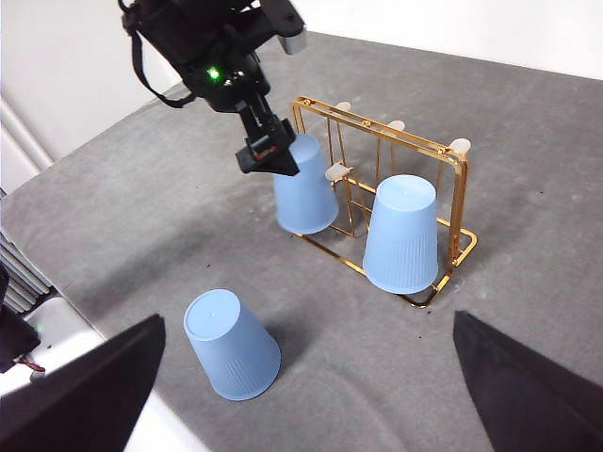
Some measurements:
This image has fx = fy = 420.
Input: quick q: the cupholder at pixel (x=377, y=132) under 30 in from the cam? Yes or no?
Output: Yes
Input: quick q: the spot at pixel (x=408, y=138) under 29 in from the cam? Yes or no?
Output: Yes
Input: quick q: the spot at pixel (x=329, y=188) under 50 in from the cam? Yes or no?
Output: Yes
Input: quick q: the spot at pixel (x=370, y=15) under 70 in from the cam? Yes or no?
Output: Yes
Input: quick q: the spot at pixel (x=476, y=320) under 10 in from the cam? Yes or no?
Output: Yes
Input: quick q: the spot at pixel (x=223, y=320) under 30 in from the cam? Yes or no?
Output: Yes
